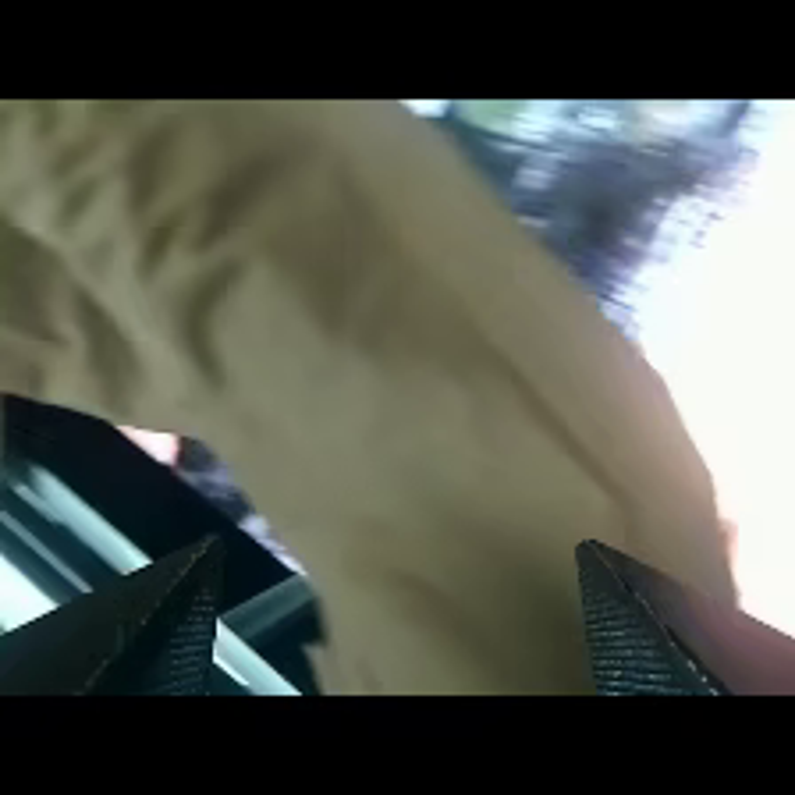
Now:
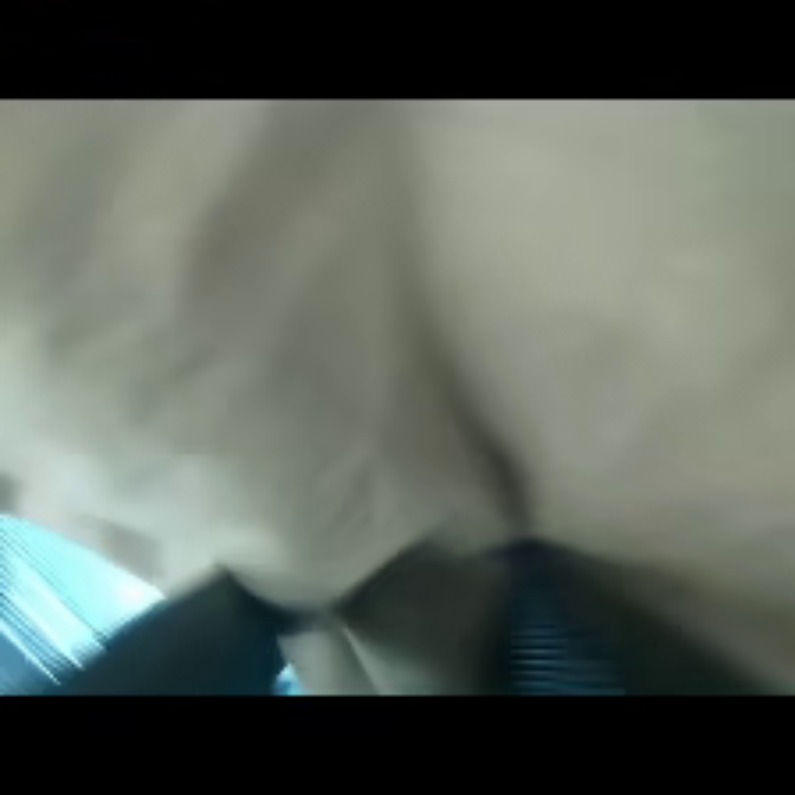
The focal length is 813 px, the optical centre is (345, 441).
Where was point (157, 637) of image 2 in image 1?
on the gripper
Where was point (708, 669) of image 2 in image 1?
on the gripper
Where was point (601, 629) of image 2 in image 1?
on the gripper
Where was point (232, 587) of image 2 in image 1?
on the gripper
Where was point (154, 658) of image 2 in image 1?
on the gripper
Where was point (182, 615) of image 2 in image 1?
on the gripper
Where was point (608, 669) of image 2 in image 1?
on the gripper
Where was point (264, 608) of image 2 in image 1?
on the gripper
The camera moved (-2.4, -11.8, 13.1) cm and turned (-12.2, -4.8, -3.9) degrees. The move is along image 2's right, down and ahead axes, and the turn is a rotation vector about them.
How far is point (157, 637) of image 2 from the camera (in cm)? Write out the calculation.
Match in image 1: it moves with the camera, so can't triangulate
Depth ≈ 11.7 cm
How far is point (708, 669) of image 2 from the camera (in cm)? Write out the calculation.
Match in image 1: it moves with the camera, so can't triangulate
Depth ≈ 10.7 cm
